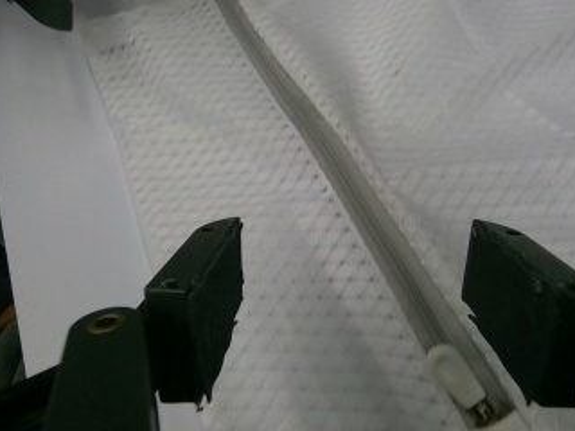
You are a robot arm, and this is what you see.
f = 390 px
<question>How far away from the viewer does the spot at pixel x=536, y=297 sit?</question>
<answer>about 6.8cm</answer>
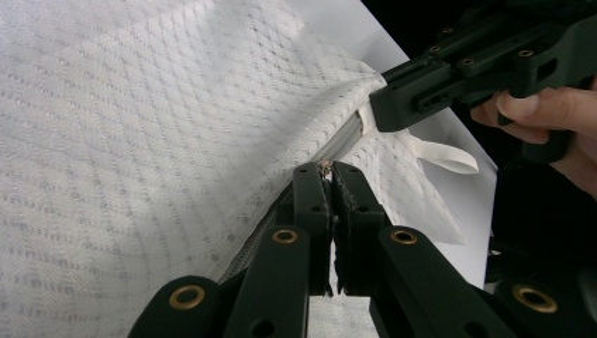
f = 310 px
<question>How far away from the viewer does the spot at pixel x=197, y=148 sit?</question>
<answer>about 11.3cm</answer>
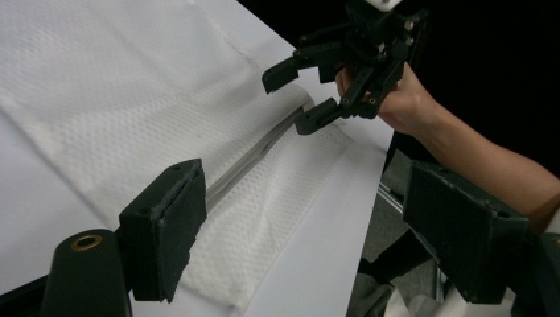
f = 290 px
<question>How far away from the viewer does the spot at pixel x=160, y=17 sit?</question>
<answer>about 36.2cm</answer>
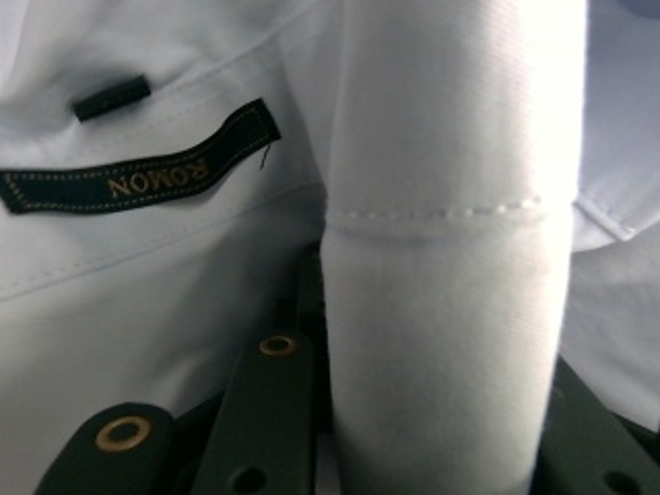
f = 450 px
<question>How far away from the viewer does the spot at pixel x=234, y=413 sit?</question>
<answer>about 6.2cm</answer>
